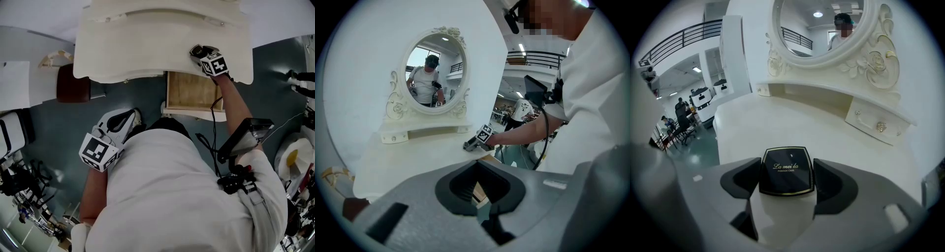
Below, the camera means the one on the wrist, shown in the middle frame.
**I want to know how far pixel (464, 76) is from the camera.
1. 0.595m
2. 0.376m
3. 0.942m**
1

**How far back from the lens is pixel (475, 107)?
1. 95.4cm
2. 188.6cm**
1

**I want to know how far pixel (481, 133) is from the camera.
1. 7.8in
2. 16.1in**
2

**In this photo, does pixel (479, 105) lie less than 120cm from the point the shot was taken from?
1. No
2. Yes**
2

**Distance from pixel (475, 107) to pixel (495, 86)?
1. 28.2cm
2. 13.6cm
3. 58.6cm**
3

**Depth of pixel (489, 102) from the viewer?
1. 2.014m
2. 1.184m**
2

